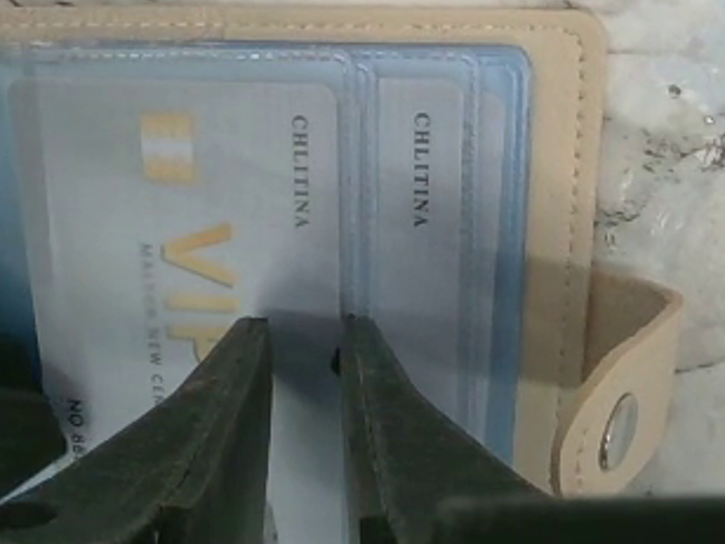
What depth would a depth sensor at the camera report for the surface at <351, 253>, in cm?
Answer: 14.7
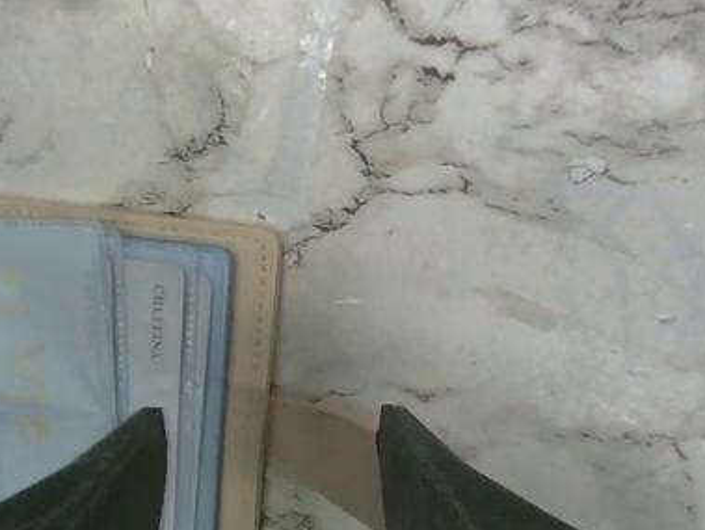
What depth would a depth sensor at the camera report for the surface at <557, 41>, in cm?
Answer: 15.8
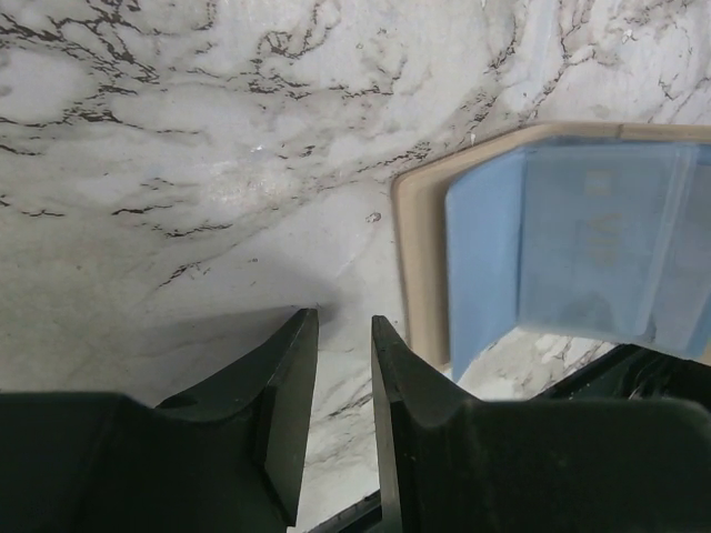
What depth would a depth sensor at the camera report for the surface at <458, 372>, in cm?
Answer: 20.0
